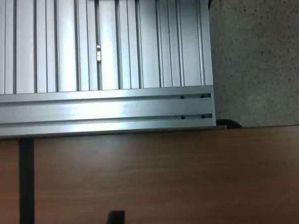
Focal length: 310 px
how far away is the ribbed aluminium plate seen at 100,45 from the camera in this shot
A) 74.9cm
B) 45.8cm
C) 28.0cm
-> B) 45.8cm
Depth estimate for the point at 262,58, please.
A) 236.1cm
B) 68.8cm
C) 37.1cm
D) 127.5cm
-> D) 127.5cm
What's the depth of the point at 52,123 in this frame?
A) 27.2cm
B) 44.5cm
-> B) 44.5cm
